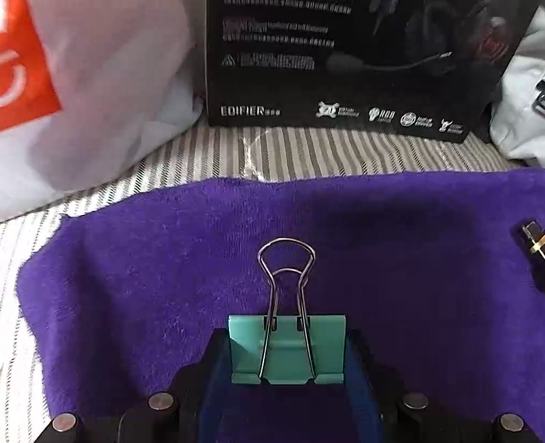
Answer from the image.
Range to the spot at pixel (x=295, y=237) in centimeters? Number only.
15.5
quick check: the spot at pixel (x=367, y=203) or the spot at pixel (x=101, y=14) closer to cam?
spot at pixel (x=101, y=14)
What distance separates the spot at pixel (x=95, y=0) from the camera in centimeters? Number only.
9.0
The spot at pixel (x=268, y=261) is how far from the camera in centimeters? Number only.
15.0
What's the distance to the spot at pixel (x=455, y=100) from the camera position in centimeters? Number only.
21.1
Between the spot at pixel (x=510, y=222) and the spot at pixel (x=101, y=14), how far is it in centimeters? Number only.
25.5
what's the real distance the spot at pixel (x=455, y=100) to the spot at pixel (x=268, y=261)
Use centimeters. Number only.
18.7
